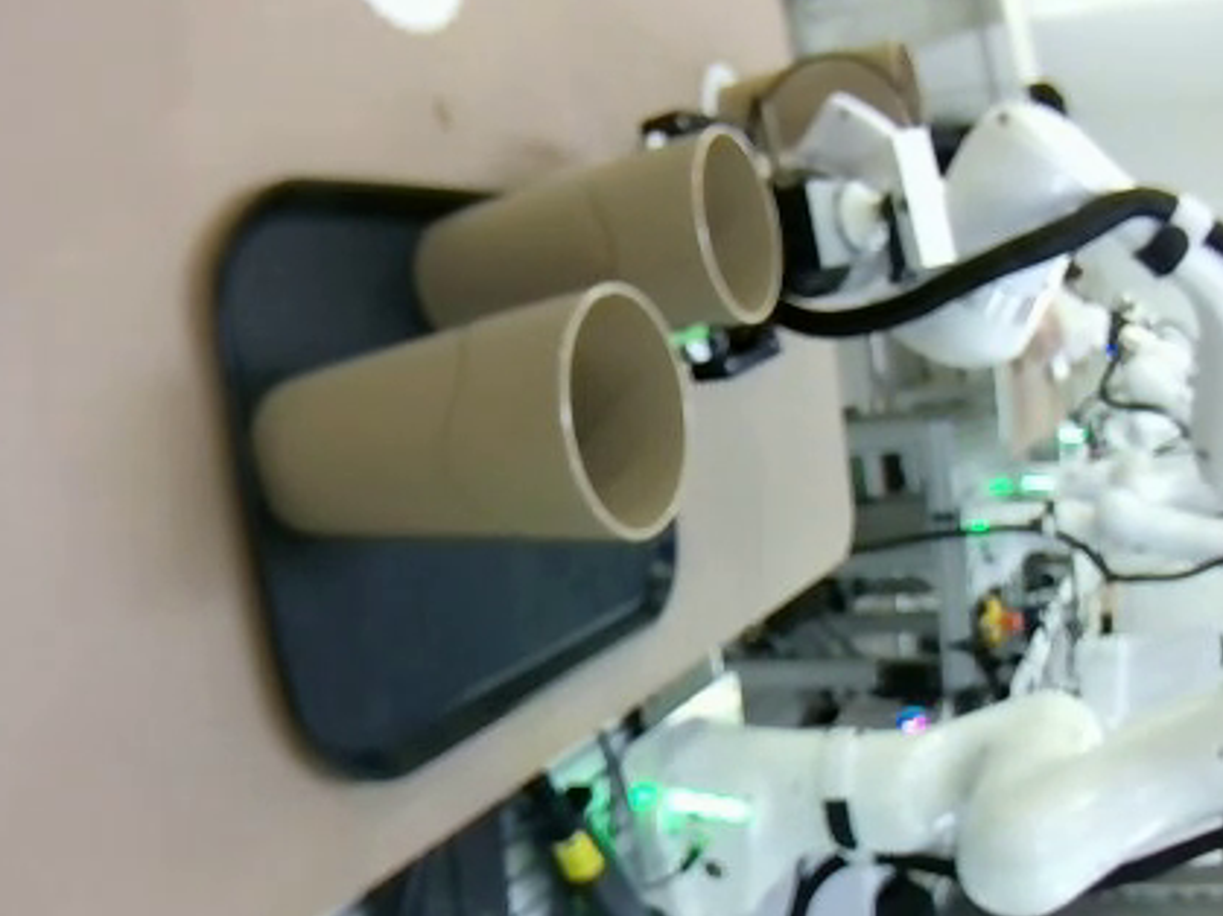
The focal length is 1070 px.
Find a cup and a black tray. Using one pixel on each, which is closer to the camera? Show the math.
Cup: pixel (535, 418), depth ~ 32.0 cm
Black tray: pixel (413, 643), depth ~ 48.6 cm
Depths: 32.0 < 48.6
Closer: cup
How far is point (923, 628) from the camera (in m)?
2.67
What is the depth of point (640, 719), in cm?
98.5
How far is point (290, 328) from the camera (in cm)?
41.9
